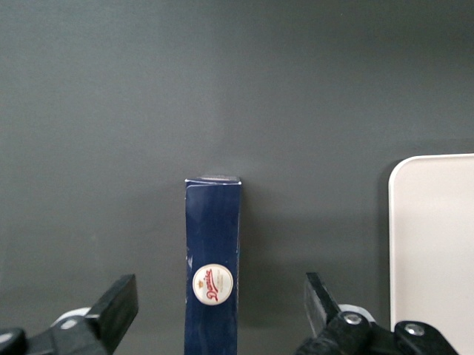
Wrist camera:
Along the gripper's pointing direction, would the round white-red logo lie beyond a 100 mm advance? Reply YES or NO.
NO
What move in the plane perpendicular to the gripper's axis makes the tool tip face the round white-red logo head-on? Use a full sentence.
Aligning the claw with the round white-red logo in the end effector's frame takes 6 mm to the left and 31 mm down.
